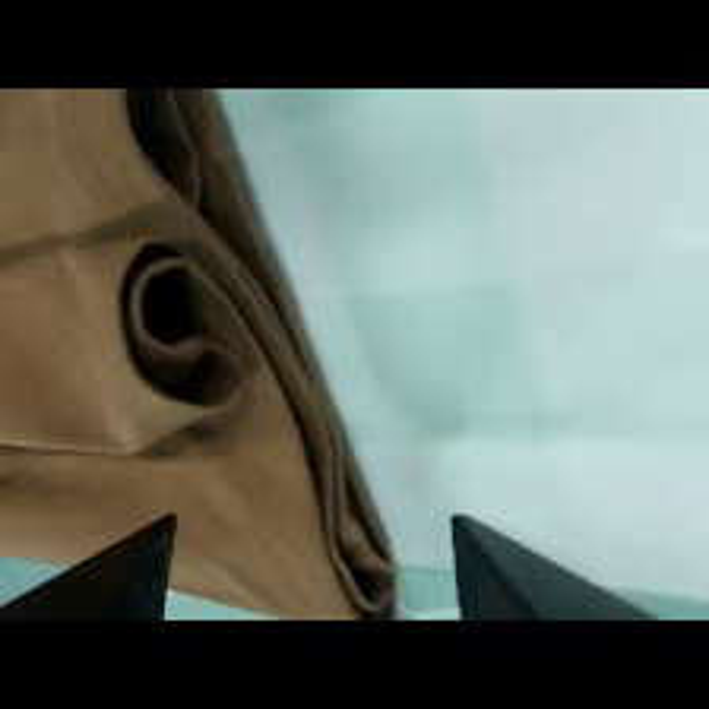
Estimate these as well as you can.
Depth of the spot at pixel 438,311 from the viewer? It's 17 cm away.
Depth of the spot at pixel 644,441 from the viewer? It's 16 cm away.
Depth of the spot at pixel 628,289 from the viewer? It's 14 cm away.
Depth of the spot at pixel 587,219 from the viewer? It's 14 cm away.
